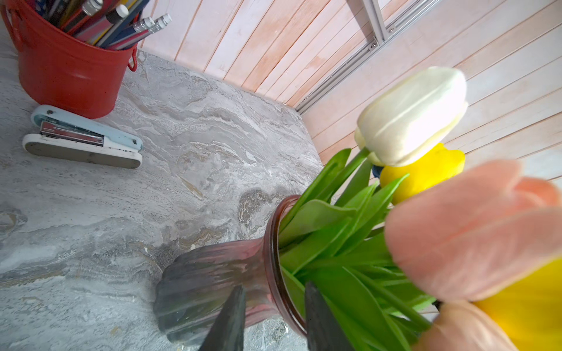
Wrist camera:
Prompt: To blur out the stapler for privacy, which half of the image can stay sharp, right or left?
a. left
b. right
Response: b.

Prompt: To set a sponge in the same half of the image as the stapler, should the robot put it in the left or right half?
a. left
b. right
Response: a.

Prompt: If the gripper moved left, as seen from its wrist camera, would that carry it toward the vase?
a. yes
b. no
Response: a.

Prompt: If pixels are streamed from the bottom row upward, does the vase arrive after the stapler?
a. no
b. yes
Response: a.

